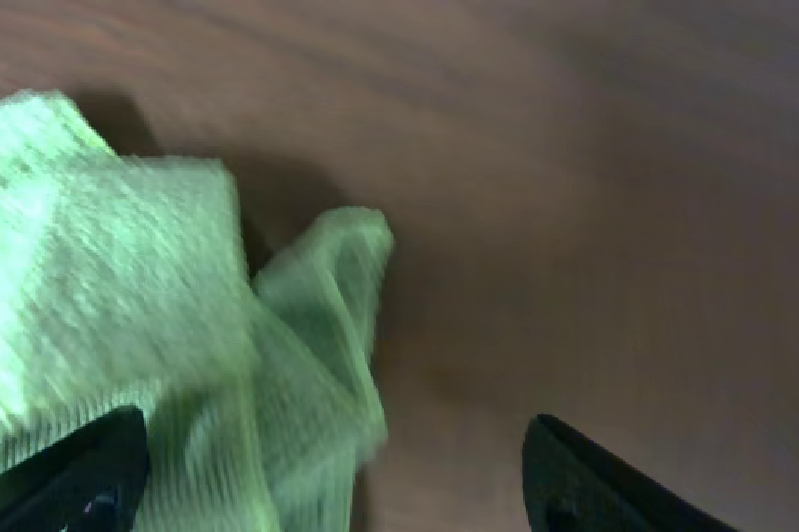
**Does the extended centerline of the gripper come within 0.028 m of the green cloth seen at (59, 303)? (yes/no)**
No.

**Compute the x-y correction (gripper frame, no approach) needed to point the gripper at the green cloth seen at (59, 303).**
5.4 cm to the left; 2.5 cm up.

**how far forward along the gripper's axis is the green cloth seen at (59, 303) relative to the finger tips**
Approx. 1.2 cm.

